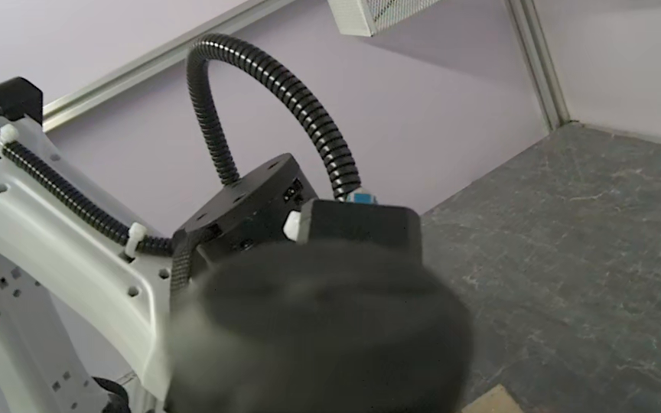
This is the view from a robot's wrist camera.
Query: Depth estimate for the spot at pixel (566,331), please. Give it in metres.
Result: 0.492 m
Query: Which is further off, the spot at pixel (9,280) or the spot at pixel (574,93)?
Result: the spot at pixel (574,93)
Query: Does the camera see the spot at pixel (459,36) from a shorter distance than the spot at pixel (207,287)?
Result: no
Query: In this picture, how far from the camera is the spot at pixel (24,366) (metres)?
Result: 0.406 m
Query: How far back from the lens is the spot at pixel (437,52) (metres)?
Result: 0.832 m
Query: What's the 3D distance the spot at pixel (9,280) to the spot at pixel (24,366) (metres)?
Result: 0.067 m
